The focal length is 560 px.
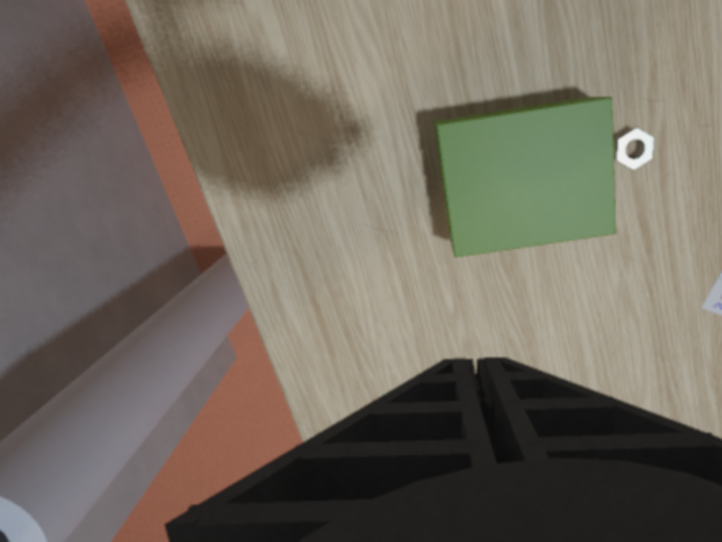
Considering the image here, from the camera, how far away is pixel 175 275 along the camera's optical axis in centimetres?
97.7

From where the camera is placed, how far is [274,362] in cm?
38.0

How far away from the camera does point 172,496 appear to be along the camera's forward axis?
4.027 ft

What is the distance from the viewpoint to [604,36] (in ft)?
0.990

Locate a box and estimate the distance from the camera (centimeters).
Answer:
(527, 176), 29.0 centimeters

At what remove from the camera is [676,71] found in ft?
0.992

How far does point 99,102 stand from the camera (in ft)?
2.966

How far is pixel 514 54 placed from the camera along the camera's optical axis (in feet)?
1.015

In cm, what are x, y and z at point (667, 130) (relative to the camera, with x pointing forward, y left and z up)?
(31.2, -17.9, 8.2)

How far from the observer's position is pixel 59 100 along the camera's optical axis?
0.812 meters

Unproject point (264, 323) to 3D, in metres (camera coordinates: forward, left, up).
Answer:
(0.372, 0.062, -0.035)

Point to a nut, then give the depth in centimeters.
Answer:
(642, 149), 31.1 centimeters
